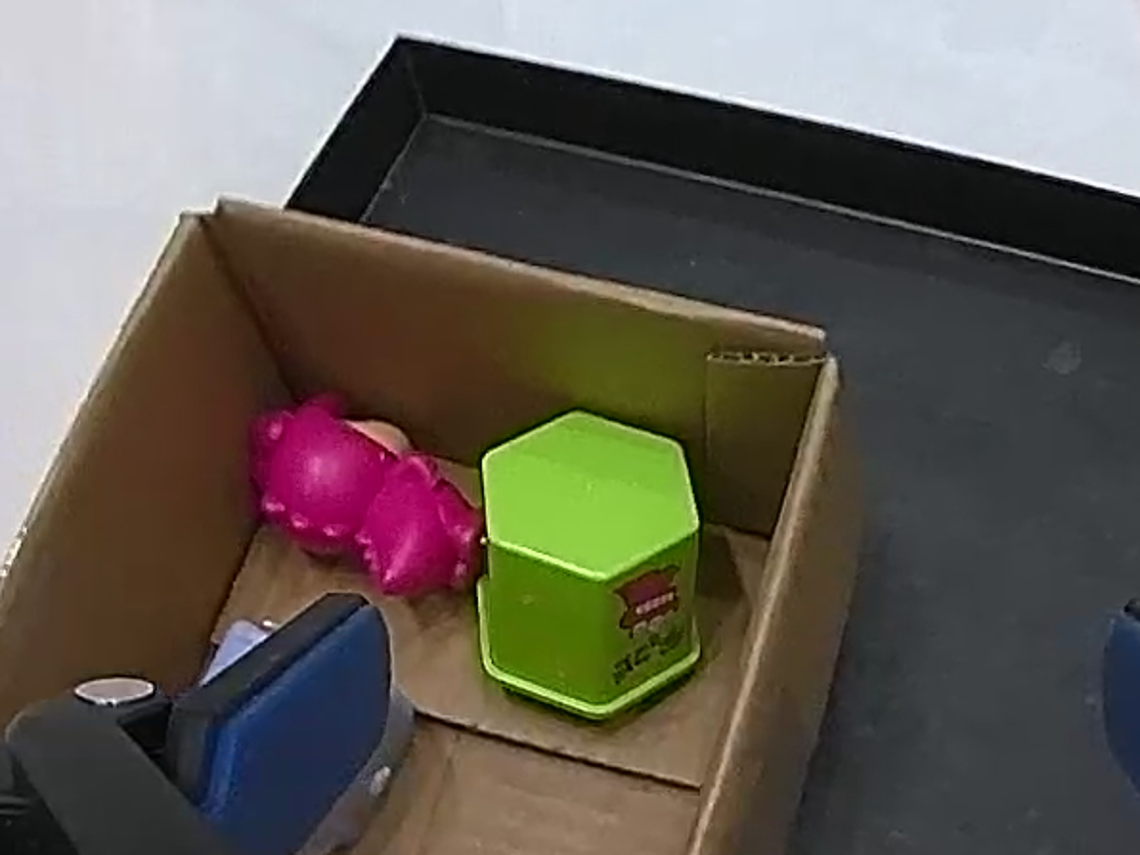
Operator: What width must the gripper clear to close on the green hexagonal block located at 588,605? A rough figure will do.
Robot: 5 centimetres
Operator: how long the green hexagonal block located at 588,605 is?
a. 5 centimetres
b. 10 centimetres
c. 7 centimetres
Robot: c
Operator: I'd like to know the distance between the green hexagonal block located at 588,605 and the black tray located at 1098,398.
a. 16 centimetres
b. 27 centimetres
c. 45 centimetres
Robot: a
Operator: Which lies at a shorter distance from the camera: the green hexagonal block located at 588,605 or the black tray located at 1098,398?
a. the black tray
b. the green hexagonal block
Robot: b
